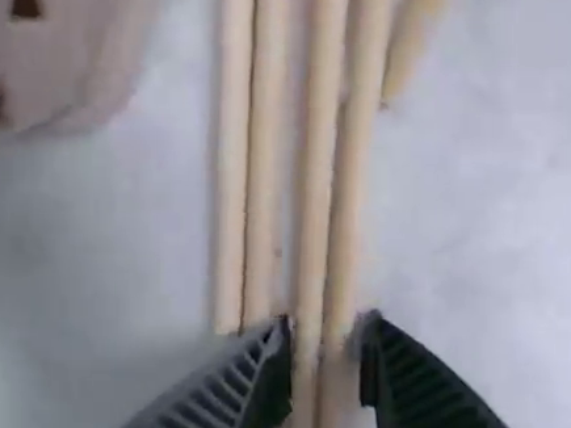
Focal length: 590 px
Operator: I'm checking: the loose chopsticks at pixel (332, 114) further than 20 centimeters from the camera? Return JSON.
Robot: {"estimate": false}
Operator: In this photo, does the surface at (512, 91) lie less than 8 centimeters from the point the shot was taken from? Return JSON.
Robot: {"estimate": false}
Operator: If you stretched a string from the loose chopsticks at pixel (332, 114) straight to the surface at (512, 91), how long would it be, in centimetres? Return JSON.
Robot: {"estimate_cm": 3.3}
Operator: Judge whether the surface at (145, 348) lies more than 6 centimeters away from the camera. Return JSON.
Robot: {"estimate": true}
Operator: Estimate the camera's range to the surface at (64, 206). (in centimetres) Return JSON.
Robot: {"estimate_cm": 12.5}
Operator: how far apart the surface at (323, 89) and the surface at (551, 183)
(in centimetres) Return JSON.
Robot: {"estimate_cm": 4.7}
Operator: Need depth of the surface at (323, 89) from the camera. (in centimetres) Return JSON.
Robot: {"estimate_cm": 11.0}
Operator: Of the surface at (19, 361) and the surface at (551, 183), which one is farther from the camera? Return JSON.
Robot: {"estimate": "surface at (19, 361)"}
